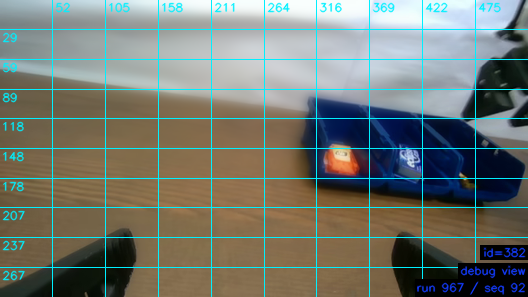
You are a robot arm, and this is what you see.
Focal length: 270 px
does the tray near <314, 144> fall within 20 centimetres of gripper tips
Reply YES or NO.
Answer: NO
